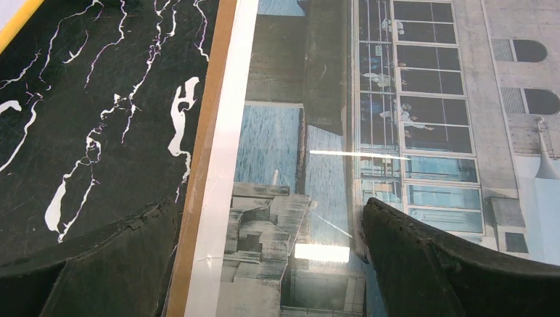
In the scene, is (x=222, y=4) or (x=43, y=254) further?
(x=222, y=4)

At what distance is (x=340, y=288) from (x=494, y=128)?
0.119 metres

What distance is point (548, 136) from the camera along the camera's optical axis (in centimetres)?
16.7

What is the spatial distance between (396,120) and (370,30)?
0.212 feet

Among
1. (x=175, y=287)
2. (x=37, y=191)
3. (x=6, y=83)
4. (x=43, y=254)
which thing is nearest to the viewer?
(x=43, y=254)

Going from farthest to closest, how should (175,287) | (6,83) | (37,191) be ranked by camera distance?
1. (6,83)
2. (37,191)
3. (175,287)

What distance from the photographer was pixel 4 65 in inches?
7.78

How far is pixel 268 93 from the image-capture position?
182 mm

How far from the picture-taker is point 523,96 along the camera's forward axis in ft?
0.581

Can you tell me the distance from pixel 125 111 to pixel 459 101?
0.191 metres

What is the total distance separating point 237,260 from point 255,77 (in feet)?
0.343

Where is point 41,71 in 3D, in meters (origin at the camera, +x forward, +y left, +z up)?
(0.196, 0.152, 0.055)

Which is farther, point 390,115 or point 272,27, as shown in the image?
point 272,27

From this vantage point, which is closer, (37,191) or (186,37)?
(37,191)

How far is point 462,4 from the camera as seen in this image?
0.205 metres

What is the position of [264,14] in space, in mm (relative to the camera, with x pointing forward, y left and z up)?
(206, 10, 94)

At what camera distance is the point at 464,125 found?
0.171 meters

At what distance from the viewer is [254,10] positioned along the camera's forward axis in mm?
207

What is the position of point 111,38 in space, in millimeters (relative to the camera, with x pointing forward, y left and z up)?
(204, 111, 79)

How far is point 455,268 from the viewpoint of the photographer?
7.4 centimetres

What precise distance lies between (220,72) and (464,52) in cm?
14.7

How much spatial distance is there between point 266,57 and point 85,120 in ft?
0.371

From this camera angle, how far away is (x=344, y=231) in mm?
151
